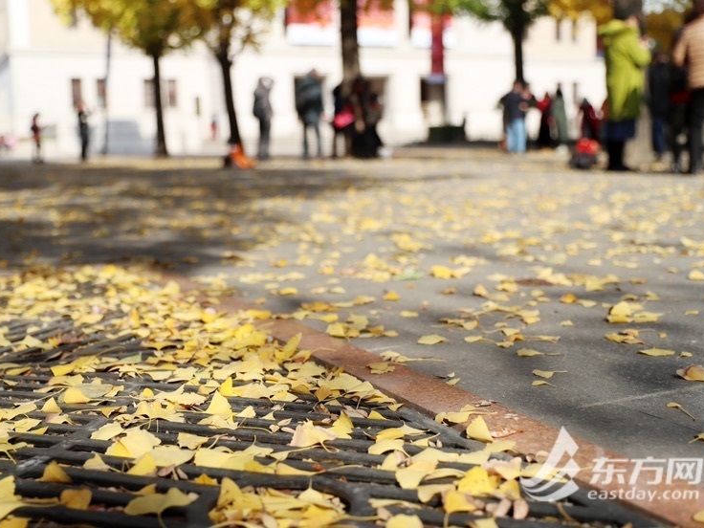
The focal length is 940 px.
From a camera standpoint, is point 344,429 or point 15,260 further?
point 15,260

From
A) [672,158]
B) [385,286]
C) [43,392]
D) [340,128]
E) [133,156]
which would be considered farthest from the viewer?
[133,156]

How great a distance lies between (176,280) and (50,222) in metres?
4.97

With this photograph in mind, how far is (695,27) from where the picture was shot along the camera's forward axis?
38.2 ft

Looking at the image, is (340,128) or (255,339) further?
(340,128)

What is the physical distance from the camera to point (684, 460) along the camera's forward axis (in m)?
2.47

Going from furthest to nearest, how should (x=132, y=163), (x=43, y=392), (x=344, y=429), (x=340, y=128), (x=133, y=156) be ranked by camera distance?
(x=133, y=156), (x=132, y=163), (x=340, y=128), (x=43, y=392), (x=344, y=429)

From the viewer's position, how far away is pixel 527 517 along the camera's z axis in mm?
2164

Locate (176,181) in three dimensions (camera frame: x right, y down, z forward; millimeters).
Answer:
(-3114, -1468, 16726)

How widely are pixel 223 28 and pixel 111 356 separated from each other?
1875cm

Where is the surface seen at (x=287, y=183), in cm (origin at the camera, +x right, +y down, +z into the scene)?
(-101, -127, 1479)

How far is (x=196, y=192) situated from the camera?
13.8 meters

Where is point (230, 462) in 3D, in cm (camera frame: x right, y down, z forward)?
(-33, 53, 253)

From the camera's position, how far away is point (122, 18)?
81.6ft

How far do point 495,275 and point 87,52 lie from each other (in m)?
45.5

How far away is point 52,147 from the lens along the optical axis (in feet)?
141

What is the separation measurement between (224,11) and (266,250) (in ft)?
50.1

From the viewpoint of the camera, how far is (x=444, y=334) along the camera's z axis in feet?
13.5

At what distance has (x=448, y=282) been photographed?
17.8 feet

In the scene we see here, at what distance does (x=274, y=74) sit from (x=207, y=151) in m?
12.4

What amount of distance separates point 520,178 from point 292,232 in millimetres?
6412

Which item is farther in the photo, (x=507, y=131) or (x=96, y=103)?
(x=96, y=103)

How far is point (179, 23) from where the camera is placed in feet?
77.3
